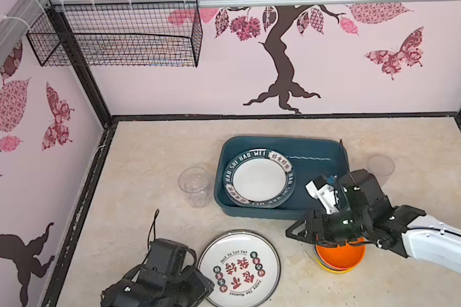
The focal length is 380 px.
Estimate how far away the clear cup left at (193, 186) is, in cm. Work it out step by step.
Opposite edges: (193, 165), (193, 207)
True span ≈ 11.2 cm
Span in the image = 207 − 165 = 42 px
Depth = focal length × true span ÷ span in the image = 380 × 11.2 ÷ 42 = 101.3 cm
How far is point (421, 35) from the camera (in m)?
1.07
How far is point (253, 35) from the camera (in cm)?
106.3
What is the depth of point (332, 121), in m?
1.24
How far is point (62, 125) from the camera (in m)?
1.03
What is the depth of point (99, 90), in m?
1.18
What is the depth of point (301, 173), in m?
1.06
